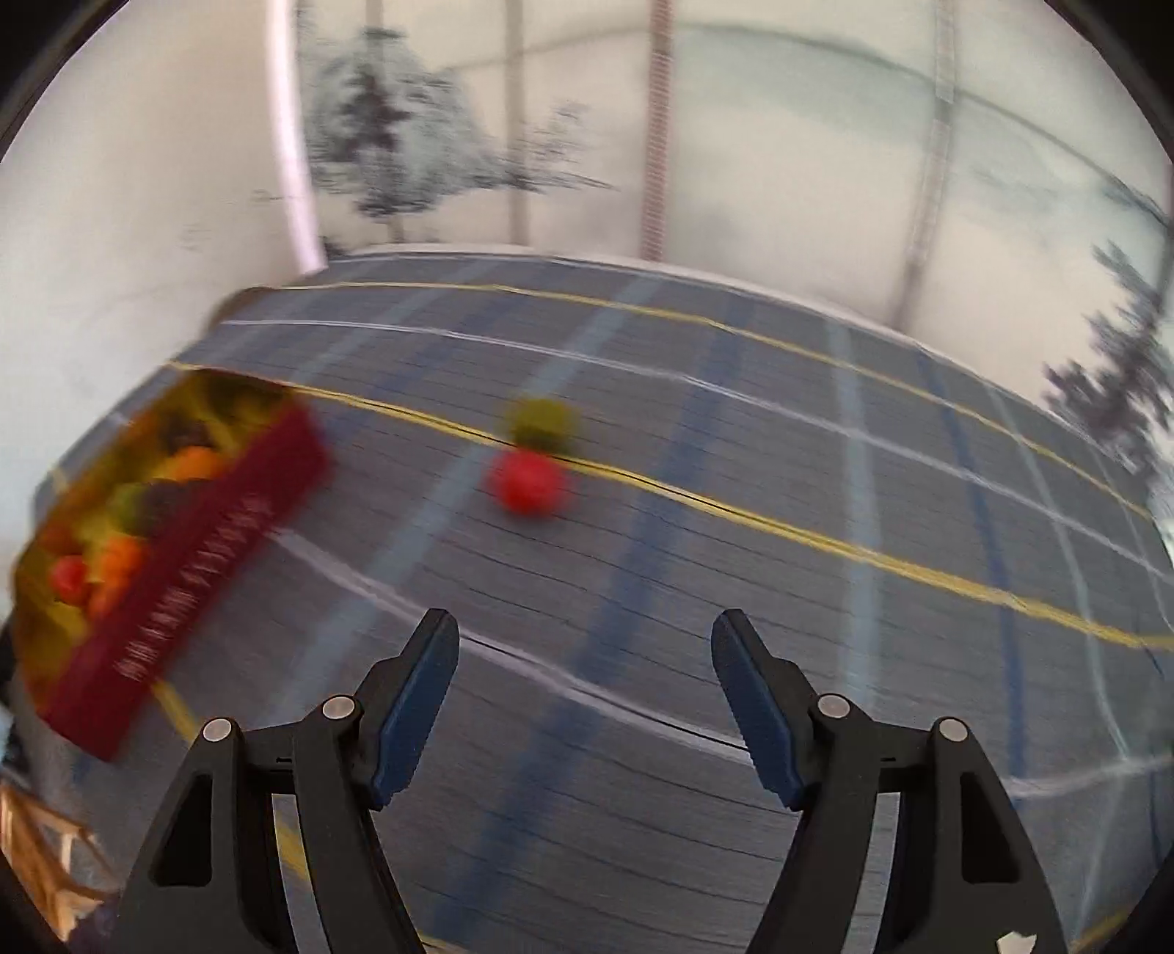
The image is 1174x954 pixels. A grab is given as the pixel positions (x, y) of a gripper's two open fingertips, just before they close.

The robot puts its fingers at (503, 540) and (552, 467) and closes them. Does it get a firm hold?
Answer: Yes

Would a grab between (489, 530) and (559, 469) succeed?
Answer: Yes

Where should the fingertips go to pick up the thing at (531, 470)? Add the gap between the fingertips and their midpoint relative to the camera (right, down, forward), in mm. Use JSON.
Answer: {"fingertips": [[477, 480], [597, 513]], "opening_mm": 60, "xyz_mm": [-23, -1, 205]}

